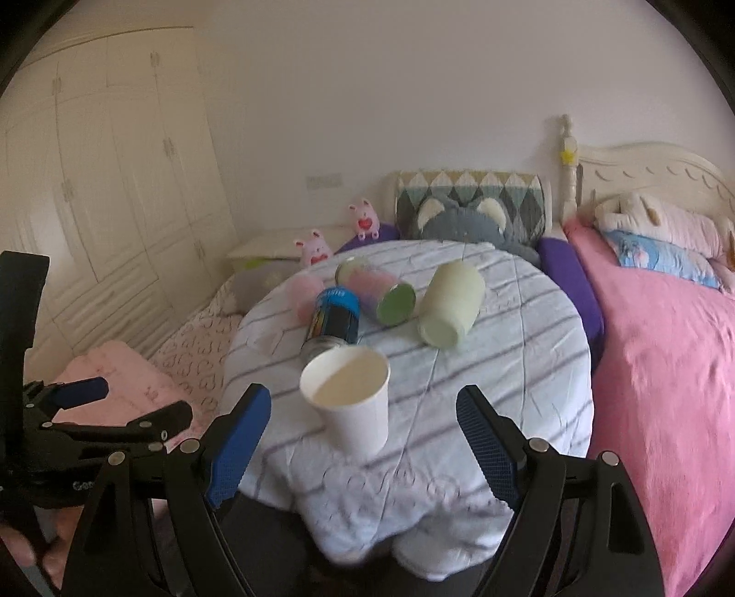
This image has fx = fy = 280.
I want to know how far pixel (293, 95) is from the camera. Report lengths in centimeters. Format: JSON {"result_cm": 125.3}
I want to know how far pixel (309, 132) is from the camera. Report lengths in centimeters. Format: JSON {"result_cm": 137.2}
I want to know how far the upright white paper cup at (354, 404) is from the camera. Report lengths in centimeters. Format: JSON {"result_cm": 19.4}
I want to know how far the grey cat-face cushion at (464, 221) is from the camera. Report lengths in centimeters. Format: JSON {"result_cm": 98.3}
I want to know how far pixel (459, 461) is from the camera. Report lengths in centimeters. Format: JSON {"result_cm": 21.7}
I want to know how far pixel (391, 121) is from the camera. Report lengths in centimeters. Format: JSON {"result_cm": 116.6}
